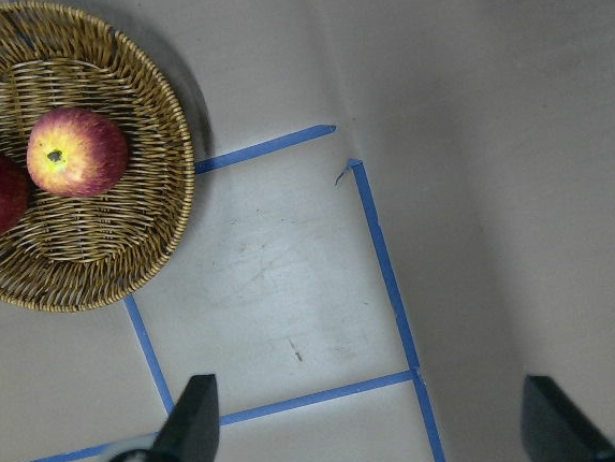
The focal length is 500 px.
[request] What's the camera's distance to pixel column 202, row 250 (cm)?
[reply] ~45.2 cm
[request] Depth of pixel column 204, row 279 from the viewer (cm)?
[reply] ~45.7 cm
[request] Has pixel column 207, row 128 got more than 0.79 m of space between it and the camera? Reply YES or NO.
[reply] NO
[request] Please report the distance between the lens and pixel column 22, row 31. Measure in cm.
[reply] ~40.3 cm
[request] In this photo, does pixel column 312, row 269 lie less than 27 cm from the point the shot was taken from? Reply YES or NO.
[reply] NO
